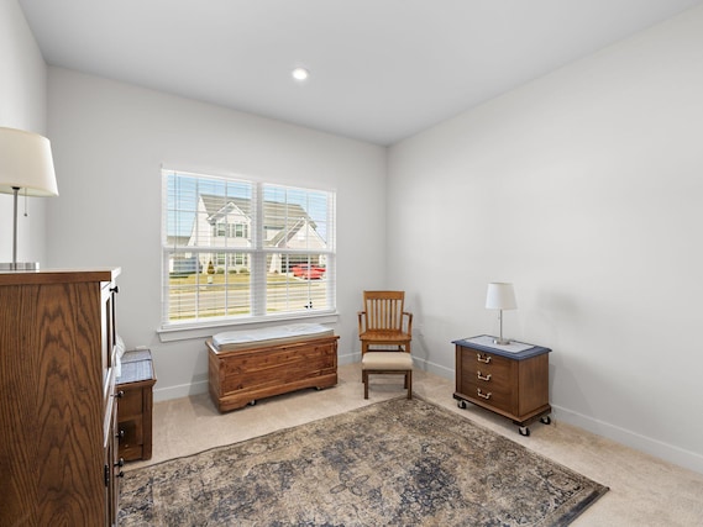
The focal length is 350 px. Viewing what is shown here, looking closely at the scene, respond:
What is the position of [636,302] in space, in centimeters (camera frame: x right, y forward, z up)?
(195, 235, -27)

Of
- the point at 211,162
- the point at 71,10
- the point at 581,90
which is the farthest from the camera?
the point at 211,162

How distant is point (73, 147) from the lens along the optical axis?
281cm

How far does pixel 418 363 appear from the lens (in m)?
4.12

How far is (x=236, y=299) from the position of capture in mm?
3586

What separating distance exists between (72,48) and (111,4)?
71 centimetres

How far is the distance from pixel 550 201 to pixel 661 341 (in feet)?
4.07

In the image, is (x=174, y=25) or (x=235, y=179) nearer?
(x=174, y=25)

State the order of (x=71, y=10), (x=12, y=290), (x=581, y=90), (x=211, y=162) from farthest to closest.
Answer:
1. (x=211, y=162)
2. (x=581, y=90)
3. (x=71, y=10)
4. (x=12, y=290)

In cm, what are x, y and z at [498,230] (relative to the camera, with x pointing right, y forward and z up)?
(138, 323, 31)

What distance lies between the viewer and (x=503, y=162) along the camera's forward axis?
3.18 meters

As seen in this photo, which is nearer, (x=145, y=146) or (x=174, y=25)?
(x=174, y=25)

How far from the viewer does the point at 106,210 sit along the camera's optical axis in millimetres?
2934

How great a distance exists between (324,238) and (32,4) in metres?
2.90

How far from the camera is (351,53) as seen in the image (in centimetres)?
255

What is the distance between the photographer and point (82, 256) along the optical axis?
2.84 meters

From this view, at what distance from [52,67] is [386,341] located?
366 cm

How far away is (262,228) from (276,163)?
2.37 ft

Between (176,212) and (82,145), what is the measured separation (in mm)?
845

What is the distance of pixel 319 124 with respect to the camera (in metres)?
3.83

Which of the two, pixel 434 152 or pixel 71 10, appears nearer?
pixel 71 10

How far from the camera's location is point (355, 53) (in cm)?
255

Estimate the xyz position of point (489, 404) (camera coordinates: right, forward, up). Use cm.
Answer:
(110, 273, -112)
